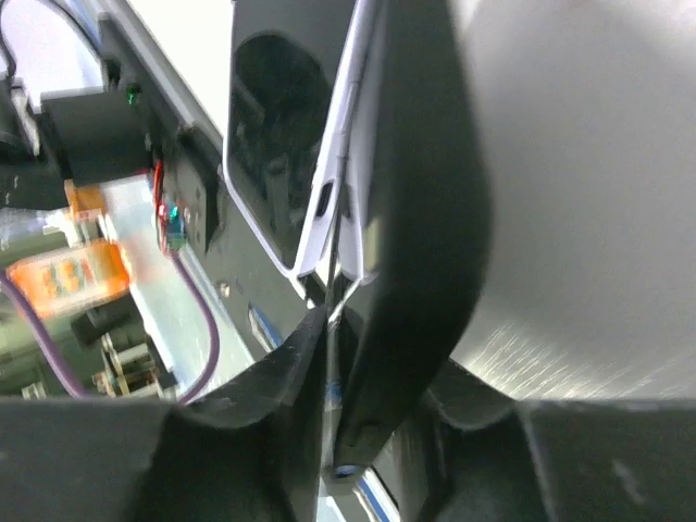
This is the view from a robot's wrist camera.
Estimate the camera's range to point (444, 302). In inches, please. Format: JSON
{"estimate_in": 2.3}
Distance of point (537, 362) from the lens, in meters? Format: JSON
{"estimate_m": 0.122}
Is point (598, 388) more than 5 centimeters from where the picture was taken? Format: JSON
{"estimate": true}
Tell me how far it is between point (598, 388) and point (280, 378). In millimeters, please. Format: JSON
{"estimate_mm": 75}
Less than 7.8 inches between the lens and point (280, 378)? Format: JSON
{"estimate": true}
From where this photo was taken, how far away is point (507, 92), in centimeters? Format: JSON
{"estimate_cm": 10.4}
